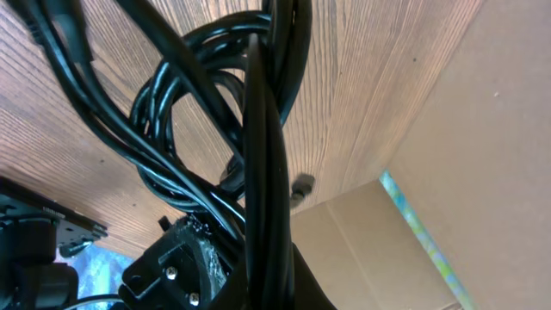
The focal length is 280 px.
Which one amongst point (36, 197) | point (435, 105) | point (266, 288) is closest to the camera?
point (266, 288)

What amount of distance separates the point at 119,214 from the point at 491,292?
2.898 feet

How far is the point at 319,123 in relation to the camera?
1.811ft

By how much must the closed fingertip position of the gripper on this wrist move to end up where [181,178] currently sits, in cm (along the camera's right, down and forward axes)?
(-4.1, -2.3, 2.8)

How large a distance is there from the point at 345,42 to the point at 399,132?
1.384 feet

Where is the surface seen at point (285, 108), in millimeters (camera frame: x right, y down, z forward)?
(3, -14, 86)

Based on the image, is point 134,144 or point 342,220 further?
point 342,220

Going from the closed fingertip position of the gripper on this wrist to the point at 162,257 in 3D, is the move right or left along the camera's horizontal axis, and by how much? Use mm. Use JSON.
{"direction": "left", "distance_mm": 68}

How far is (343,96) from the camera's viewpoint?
0.511 metres

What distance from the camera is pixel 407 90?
22.84 inches

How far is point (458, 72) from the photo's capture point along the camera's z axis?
54.1cm

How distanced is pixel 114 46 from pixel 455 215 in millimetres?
801

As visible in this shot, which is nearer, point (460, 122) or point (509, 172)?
point (509, 172)

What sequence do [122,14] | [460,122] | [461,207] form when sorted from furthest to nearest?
[461,207]
[460,122]
[122,14]

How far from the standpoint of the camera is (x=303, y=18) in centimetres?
8.8

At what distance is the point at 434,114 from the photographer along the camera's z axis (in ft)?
2.120

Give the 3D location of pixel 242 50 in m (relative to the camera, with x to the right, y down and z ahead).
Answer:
(-0.014, -0.043, 0.113)

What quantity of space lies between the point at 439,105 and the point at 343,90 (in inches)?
10.80

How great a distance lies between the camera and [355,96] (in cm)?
52.3

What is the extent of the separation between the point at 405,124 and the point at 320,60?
1.326 feet

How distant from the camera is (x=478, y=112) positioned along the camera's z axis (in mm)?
534

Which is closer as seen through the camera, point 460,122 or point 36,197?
point 36,197

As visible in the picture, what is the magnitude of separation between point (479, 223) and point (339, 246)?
1.316 ft

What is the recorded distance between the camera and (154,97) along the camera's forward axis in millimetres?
121

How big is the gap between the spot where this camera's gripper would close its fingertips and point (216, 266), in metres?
0.062

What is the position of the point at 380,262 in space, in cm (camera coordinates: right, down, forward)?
(32.9, 33.7, 88.0)

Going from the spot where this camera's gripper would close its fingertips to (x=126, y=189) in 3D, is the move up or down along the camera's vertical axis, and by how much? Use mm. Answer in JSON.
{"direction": "down", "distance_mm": 25}
